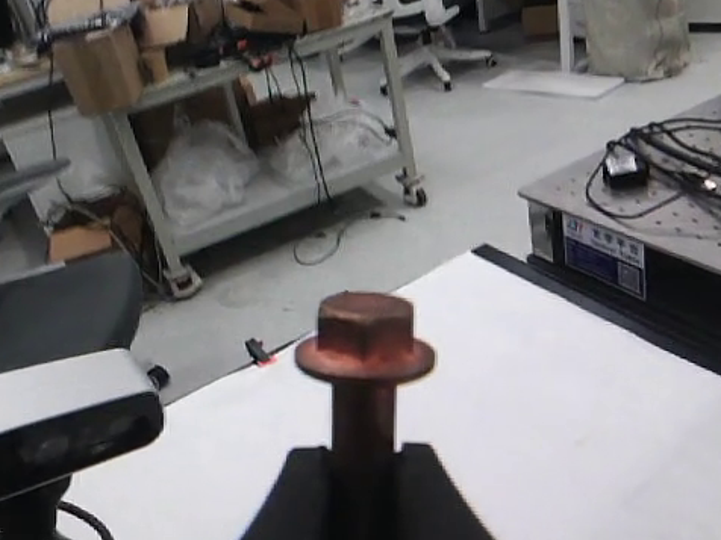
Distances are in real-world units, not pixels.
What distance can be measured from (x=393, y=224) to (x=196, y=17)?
90.3 centimetres

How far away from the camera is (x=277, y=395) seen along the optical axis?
0.754 m

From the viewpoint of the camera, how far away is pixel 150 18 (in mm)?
2271

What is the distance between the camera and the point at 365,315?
95 mm

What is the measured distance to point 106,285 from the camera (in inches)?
66.10

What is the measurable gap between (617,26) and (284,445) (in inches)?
107.81

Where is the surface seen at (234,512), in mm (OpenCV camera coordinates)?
(-108, 206, 633)

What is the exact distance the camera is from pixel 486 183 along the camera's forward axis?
2.561m

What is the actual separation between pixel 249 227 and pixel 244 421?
1.760 m

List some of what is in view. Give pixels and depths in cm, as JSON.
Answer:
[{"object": "copper-coloured bolt", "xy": [364, 425], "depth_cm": 9.7}]

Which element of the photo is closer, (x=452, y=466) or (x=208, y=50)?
(x=452, y=466)

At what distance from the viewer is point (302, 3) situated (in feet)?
7.508

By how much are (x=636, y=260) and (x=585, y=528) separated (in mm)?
331

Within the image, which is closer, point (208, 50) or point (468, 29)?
point (208, 50)

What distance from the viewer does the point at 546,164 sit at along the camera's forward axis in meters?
2.582

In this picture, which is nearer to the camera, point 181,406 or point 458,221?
point 181,406

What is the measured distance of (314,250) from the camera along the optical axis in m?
2.443

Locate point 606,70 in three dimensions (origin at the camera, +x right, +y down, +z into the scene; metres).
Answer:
(1.012, -0.822, 3.075)
